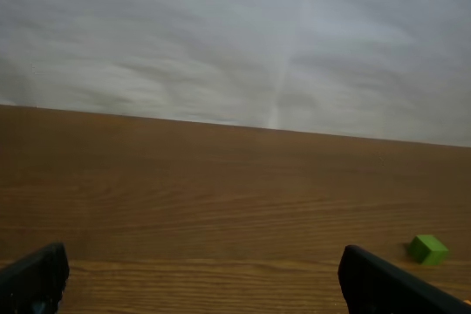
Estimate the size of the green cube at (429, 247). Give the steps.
True size ≈ 3.9 cm
Edge pixels: (415, 261), (437, 240)
Size in the image = sqrt((437 - 415)^2 + (261 - 240)^2) = 30 px
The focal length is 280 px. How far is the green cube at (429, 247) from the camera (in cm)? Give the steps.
Distance from the camera = focal length * true size / size in the image = 280 * 3.9 / 30 = 36.4 cm
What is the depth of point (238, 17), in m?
0.556
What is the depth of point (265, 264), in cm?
32.2
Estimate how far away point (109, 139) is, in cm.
53.4
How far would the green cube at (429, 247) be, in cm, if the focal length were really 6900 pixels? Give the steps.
Distance from the camera = focal length * true size / size in the image = 6900 * 3.9 / 30 = 897.0 cm
